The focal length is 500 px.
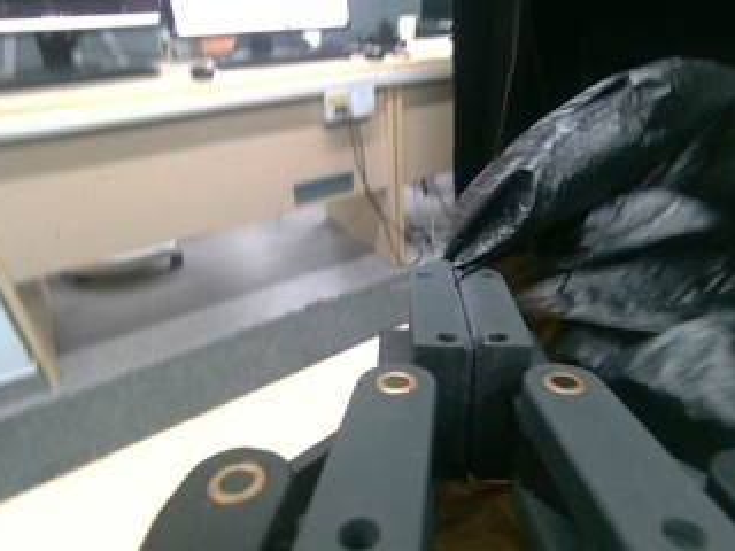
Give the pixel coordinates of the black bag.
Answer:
[697, 262]

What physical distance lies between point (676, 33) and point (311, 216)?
1.608m

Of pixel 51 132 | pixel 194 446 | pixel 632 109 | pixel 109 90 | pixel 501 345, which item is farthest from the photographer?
pixel 109 90

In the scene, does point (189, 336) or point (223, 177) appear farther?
point (189, 336)

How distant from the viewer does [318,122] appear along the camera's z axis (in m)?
1.538

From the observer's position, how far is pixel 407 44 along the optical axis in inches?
75.02

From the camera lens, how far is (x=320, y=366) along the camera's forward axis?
1.791 feet

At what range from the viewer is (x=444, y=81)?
5.575 feet

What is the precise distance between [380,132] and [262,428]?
1348mm

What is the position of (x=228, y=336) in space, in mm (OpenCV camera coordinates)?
(-436, 193, 1610)

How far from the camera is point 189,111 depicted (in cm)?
133.5

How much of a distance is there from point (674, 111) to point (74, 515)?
1.582 ft

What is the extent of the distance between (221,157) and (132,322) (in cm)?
66.4

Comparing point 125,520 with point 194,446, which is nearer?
point 125,520

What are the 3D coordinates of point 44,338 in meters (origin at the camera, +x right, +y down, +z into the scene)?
(-0.930, 0.183, 1.498)

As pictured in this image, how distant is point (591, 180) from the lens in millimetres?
146

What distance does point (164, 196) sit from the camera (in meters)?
1.409

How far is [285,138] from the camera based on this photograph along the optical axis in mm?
1512
